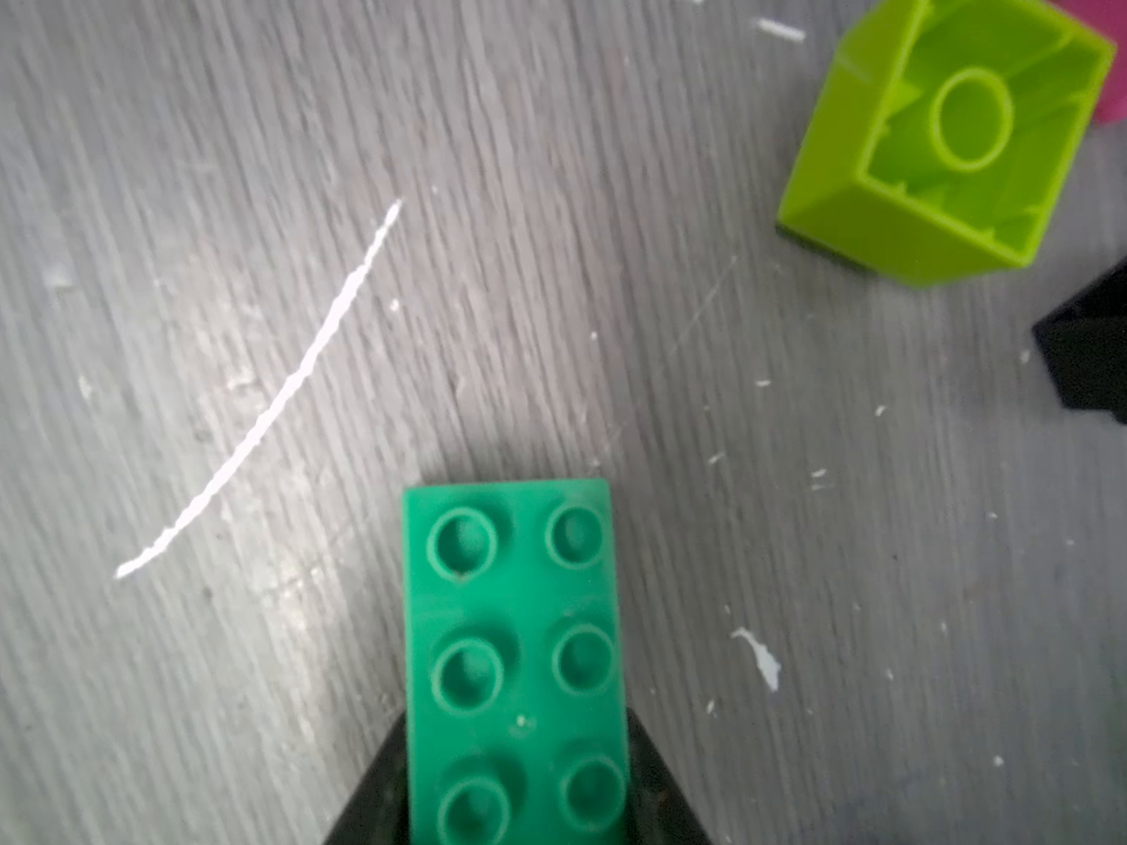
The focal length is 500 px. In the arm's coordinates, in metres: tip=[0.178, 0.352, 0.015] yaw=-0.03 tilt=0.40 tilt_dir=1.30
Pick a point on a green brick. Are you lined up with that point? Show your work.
Green brick: at (516, 694)
Going straight down, the gripper lands at: (530, 733)
Gap right in the picture ≈ -0.005 m
Gap up in the picture ≈ 0.021 m
Picture right, in the arm's axes = (cos(yaw), sin(yaw)) = (cos(-0.03), sin(-0.03)) = (1.000, -0.030)
Picture up, in the arm's axes = (-sin(yaw), cos(yaw)) = (0.030, 1.000)
Move = gap right × picture right + gap up × picture up = -0.005 × (1.000, -0.030) + 0.021 × (0.030, 1.000) = (-0.004, 0.021) m
Target = tip + move = (0.178, 0.352) + (-0.004, 0.021) = (0.174, 0.373) m
Distance to move = √((-0.004)² + 0.021²) = 0.021 m
Lined up (within 0.02 m)? 0.021 ≥ 0.02, so no
